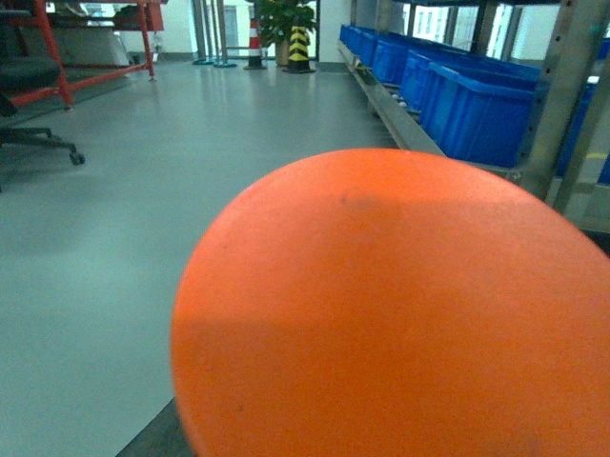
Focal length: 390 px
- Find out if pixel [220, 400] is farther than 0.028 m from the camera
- yes
